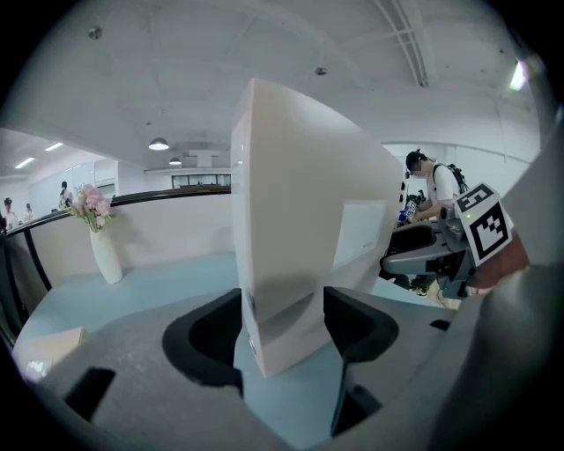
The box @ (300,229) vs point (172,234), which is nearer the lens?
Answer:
Weighing the box @ (300,229) against point (172,234) for camera distance, the nearer is the box @ (300,229).
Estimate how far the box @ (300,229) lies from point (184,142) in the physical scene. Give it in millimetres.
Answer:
Measured point to point, point (184,142) and the box @ (300,229) are 6772 mm apart.
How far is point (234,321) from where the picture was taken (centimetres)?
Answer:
Seen from the camera, point (234,321) lies at a depth of 7.2 cm.
